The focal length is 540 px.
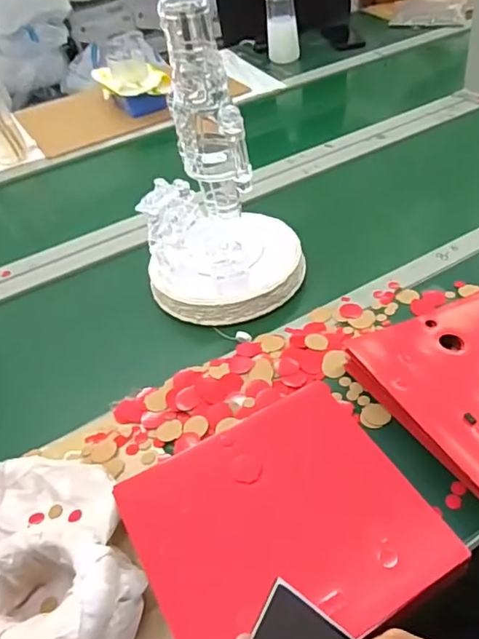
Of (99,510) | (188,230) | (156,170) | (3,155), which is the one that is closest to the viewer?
(99,510)

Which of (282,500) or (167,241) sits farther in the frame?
(167,241)

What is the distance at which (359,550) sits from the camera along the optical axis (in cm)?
41.1

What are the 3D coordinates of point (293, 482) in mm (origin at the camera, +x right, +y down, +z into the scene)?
(50, 147, 464)

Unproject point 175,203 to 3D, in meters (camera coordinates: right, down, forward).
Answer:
(-0.080, -0.148, 0.739)

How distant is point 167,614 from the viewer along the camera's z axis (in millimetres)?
403

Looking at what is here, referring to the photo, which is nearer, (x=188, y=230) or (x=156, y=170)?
(x=188, y=230)

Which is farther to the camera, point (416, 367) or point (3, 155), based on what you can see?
point (3, 155)

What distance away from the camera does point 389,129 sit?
104.6 centimetres

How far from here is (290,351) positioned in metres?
0.632

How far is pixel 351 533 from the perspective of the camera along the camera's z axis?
0.424 metres

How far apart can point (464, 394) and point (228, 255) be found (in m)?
0.326

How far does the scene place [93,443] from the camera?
0.588 m

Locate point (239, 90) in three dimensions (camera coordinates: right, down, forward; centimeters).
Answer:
(1.1, -53.2, 132.3)

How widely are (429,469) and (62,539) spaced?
332 millimetres

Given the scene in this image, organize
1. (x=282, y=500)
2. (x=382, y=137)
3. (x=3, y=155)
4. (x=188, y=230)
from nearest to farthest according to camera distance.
1. (x=282, y=500)
2. (x=188, y=230)
3. (x=382, y=137)
4. (x=3, y=155)

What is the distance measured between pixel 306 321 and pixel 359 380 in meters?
0.125

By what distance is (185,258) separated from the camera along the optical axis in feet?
2.283

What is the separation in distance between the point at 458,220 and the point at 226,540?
127.4cm

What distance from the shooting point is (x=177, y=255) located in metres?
0.695

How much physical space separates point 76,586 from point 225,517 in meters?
0.124

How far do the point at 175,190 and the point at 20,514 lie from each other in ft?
1.418

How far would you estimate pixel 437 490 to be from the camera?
0.477 m
